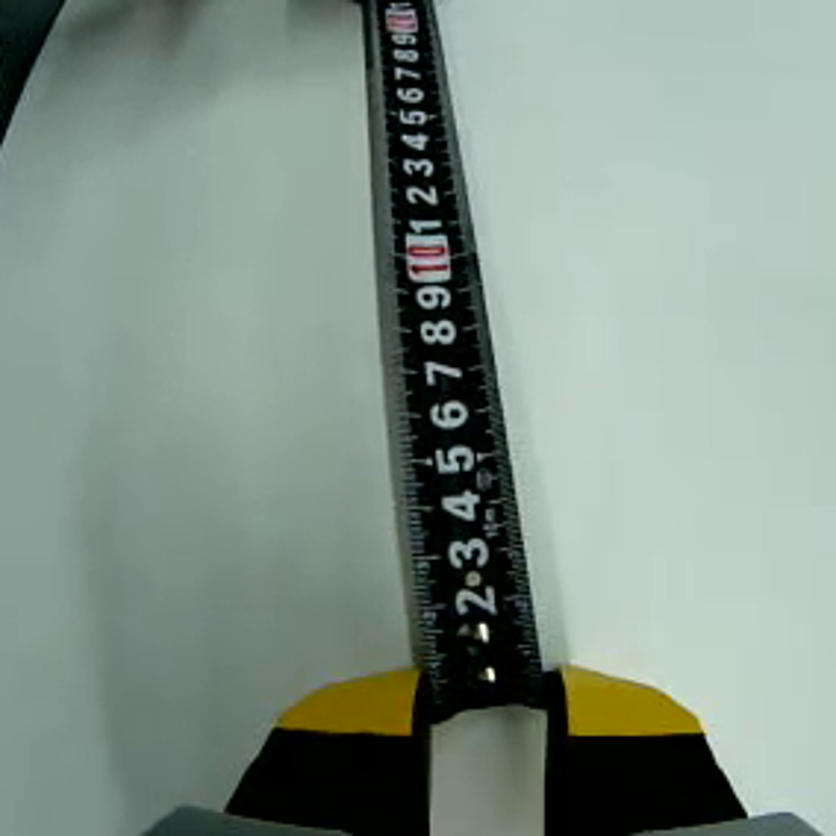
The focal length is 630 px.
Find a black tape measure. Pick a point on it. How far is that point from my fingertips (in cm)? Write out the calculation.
Where the fingertips would meet: pixel (506, 645), depth: about 12.5 cm
Black tape measure: pixel (478, 654), depth: about 10.8 cm
Ahead = object depth - fingertip depth = 10.8 - 12.5 = -1.7 cm
Right of the fingertips: about -0.6 cm
Down from the fingertips: about -0.7 cm
Total distance = sqrt(ahead^2 + right^2 + down^2) = sqrt((-1.7)^2 + (-0.6)^2 + (-0.7)^2) = 1.9 cm
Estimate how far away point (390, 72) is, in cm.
17.1
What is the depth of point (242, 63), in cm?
19.1
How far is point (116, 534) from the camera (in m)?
0.140
